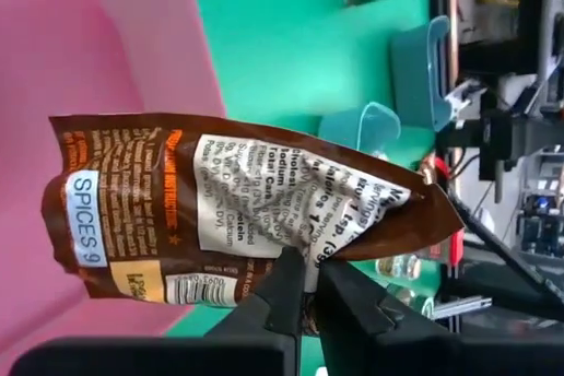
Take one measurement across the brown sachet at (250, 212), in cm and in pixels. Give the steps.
Real size ≈ 12.6 cm
Edge pixels: (43, 201), (462, 225)
Apparent size = √((462 − 43)² + (225 − 201)²) = 420 px
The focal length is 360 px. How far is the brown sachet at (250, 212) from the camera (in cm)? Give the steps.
Depth = focal length × real size / apparent size = 360 × 12.6 / 420 = 10.8 cm
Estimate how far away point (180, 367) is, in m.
0.036
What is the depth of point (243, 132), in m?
0.112
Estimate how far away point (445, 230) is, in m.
0.099
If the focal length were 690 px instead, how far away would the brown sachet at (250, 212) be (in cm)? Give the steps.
Depth = focal length × real size / apparent size = 690 × 12.6 / 420 = 20.7 cm
